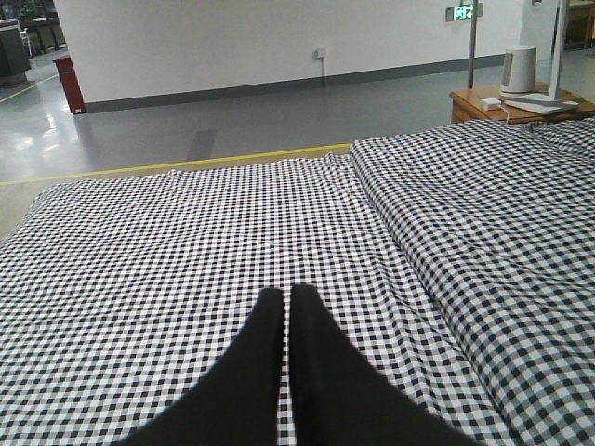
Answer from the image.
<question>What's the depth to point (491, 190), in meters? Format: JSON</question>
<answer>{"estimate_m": 1.007}</answer>
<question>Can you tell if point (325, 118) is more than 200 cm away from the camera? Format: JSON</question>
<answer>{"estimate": true}</answer>
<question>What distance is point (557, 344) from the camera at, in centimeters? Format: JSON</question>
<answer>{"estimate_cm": 58.5}</answer>
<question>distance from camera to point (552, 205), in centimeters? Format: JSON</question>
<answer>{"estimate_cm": 89.3}</answer>
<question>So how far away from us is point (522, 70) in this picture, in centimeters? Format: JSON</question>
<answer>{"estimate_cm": 184.2}</answer>
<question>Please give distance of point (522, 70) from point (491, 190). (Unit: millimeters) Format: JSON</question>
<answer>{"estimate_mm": 1089}</answer>
